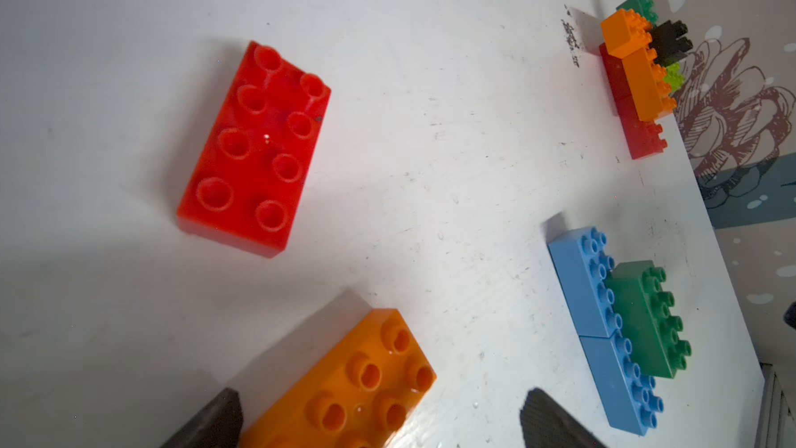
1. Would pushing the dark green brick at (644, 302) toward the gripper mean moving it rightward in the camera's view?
no
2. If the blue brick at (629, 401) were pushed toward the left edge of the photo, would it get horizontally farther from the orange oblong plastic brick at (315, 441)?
no
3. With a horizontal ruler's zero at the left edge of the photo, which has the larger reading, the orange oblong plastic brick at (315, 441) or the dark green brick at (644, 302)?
the dark green brick
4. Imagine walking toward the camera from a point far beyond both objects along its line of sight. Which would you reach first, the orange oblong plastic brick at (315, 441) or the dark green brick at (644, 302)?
the dark green brick
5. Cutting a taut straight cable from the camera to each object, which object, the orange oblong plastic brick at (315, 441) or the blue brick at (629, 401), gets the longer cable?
the blue brick
